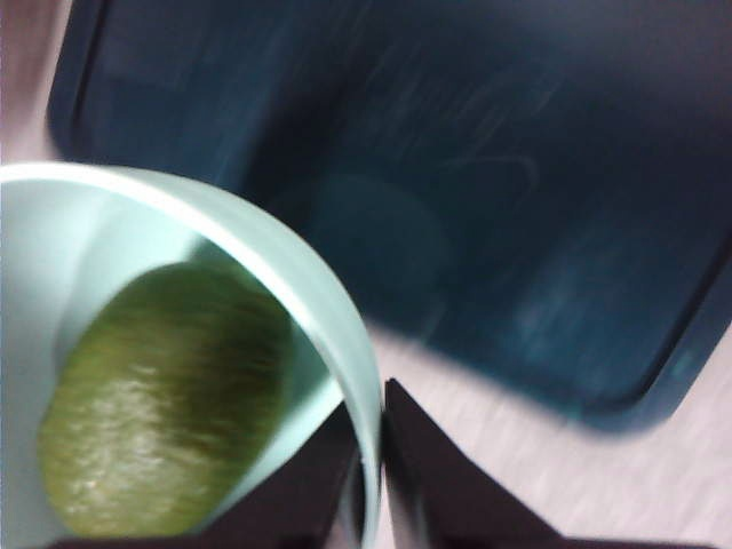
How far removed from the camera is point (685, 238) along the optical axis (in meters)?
0.179

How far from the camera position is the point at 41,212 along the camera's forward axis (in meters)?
0.123

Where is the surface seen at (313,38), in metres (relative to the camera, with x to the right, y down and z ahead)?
(-0.023, -0.087, 0.191)

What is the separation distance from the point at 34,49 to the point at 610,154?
0.765ft

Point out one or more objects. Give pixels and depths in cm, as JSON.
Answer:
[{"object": "olive-green avocado", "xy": [161, 395], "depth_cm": 12.3}]

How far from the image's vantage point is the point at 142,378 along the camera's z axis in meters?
0.123

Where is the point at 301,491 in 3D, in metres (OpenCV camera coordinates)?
(-0.011, 0.032, 0.076)

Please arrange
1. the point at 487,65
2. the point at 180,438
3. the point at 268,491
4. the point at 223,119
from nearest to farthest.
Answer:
the point at 268,491 < the point at 180,438 < the point at 487,65 < the point at 223,119

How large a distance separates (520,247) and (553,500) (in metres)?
0.105

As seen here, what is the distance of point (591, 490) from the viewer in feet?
0.676

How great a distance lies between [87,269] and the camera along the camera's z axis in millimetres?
146

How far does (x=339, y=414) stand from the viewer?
0.330 feet

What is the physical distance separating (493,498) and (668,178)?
0.147 m

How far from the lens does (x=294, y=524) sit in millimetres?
69

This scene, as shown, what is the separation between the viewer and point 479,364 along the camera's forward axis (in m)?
0.201

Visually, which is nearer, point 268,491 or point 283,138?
point 268,491

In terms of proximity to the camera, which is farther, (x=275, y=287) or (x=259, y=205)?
(x=259, y=205)

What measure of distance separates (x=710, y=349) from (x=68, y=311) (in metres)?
0.213
